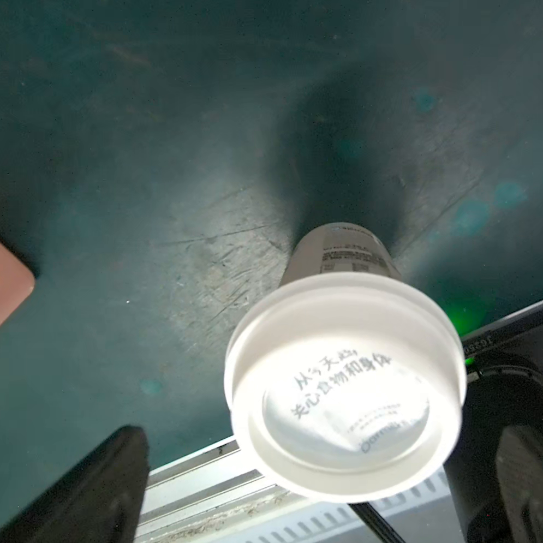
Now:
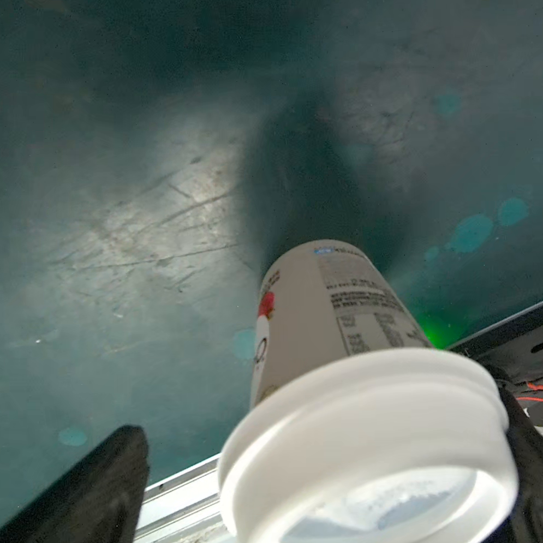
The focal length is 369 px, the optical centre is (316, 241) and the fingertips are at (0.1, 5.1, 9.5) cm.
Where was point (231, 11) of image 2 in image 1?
[244, 50]
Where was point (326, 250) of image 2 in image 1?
[335, 228]
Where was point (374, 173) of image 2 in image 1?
[371, 164]
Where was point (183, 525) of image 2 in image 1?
[239, 495]
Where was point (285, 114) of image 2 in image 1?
[290, 119]
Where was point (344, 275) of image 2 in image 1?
[341, 242]
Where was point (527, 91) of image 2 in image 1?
[500, 83]
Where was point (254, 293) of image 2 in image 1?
[281, 268]
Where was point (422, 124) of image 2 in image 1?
[405, 119]
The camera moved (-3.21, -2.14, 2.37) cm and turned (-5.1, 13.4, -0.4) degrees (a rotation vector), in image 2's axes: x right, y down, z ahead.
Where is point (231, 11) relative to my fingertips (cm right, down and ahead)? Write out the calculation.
Match in image 1: (244, 50)
Lens distortion: small
Without the rotation = (244, 50) rotated by (5.1, -13.4, 0.4) degrees = (143, -13)
Shift in x = 143 - 231 = -88 px
Pixels from centre = 143 - 316 = -173 px
Depth = (focal length * move right - pixels from centre * move ahead) / shift = (369 * (-3.21) - (-173) * 2.37) / (-88) = (-1184.49 - (-410.01)) / (-88) = -774.48 / (-88) = 8.8 cm
Right of the camera ~ -2.0 cm
Down from the camera ~ -5.1 cm
Offset = (right, down, depth) - fingertips = (-2.0, -5.1, 8.8) - (0.1, 5.1, 9.5) = (-2.1, -10.2, -0.7) cm
If I closed now, would that point be between the fingertips? no
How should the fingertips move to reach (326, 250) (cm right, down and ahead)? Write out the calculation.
Match in image 1: (335, 228)
Lens distortion: small
Without the rotation = (335, 228) rotated by (5.1, -13.4, 0.4) degrees = (248, 194)
Shift in x = 248 - 326 = -78 px
Pixels from centre = 248 - 316 = -68 px
Depth = (focal length * move right - pixels from centre * move ahead) / shift = (369 * (-3.21) - (-68) * 2.37) / (-78) = (-1184.49 - (-161.16)) / (-78) = -1023.33 / (-78) = 13.1 cm
Right of the camera = (x - centre x) * depth / focal length = (326 - 316) * 13.1 / 369 = 0.4 cm
Down from the camera = (y - centre y) * depth / focal length = (250 - 241) * 13.1 / 369 = 0.3 cm
Offset = (right, down, depth) - fingertips = (0.4, 0.3, 13.1) - (0.1, 5.1, 9.5) = (0.3, -4.8, 3.6) cm
If I closed now, would that point be between the fingertips? no
